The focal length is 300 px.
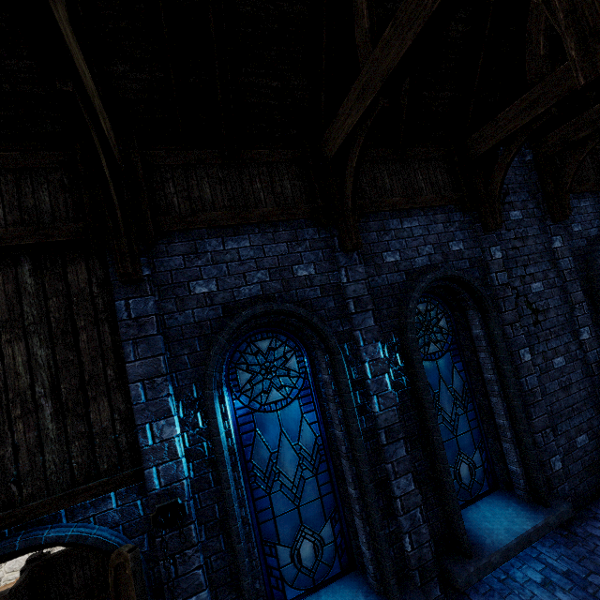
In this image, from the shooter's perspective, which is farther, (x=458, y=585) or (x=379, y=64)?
(x=458, y=585)

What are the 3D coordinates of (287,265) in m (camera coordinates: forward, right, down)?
(4.34, -0.18, -0.50)

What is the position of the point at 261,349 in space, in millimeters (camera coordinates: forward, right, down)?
(4438, -575, 728)

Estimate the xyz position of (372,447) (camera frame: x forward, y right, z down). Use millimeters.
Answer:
(4332, 1049, 2132)

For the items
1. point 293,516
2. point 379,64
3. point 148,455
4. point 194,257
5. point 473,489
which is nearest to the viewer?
point 379,64

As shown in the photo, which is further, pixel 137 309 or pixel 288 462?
pixel 288 462

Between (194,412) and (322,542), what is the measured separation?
2706 millimetres

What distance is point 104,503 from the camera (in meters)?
3.33

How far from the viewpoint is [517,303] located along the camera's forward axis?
5.70m

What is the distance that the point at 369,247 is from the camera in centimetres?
484

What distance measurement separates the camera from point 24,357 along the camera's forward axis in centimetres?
328

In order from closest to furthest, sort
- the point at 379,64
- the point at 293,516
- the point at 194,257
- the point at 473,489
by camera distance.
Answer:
the point at 379,64
the point at 194,257
the point at 293,516
the point at 473,489

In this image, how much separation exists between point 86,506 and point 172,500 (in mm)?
898

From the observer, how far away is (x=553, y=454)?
5.32m

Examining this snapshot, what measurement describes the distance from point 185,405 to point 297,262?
7.87 ft

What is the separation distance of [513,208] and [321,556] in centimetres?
704

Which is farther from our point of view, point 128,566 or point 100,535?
point 100,535

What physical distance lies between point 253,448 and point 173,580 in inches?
60.1

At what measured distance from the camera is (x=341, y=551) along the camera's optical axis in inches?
172

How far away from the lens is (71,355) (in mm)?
3420

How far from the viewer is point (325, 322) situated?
4.39 m

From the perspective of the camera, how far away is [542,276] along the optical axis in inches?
238

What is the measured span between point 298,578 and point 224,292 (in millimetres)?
4049
